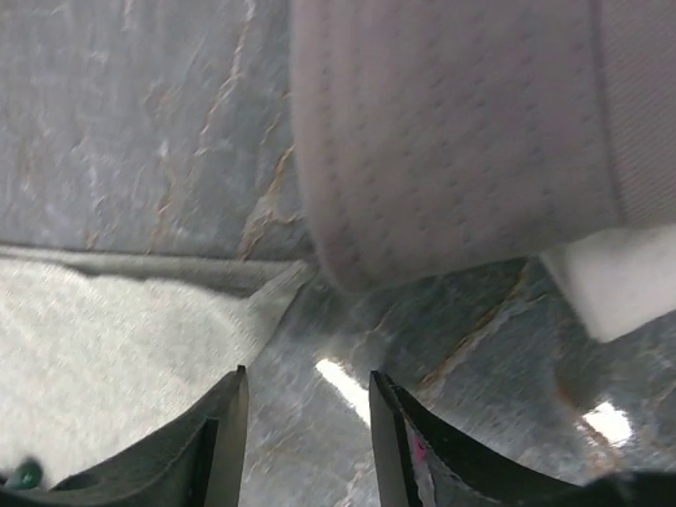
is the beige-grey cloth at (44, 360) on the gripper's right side no
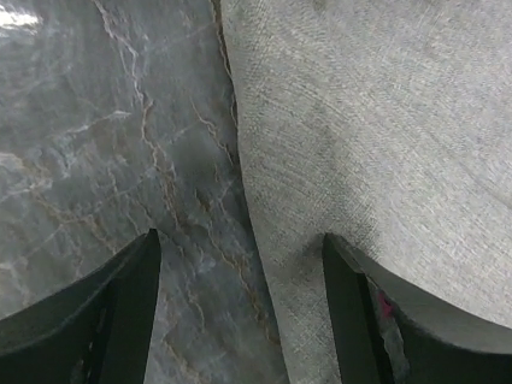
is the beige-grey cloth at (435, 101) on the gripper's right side yes
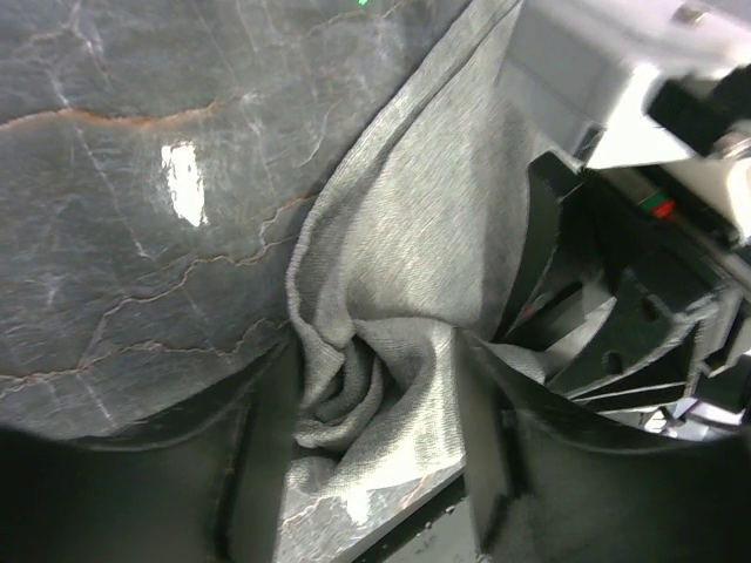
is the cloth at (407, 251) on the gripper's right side yes
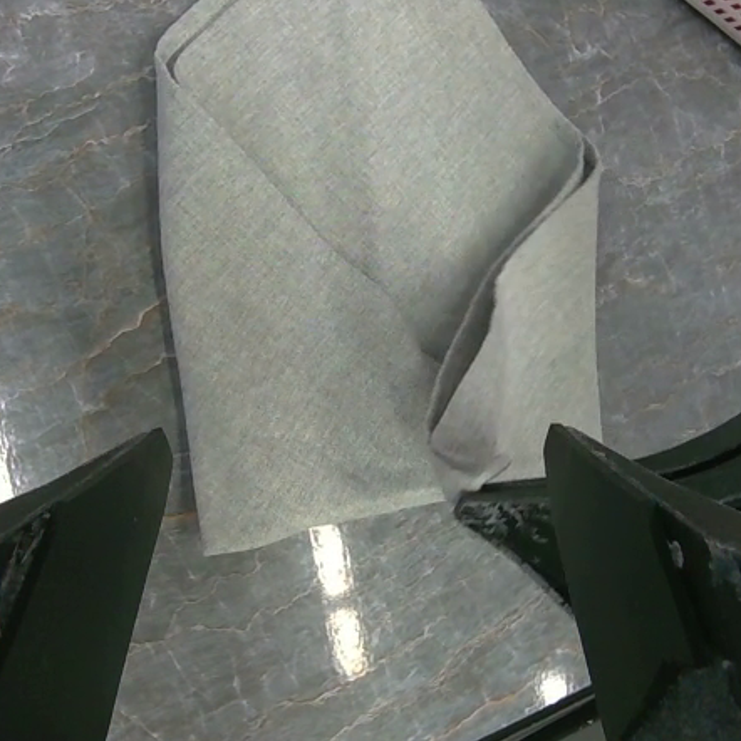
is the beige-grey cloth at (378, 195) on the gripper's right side yes
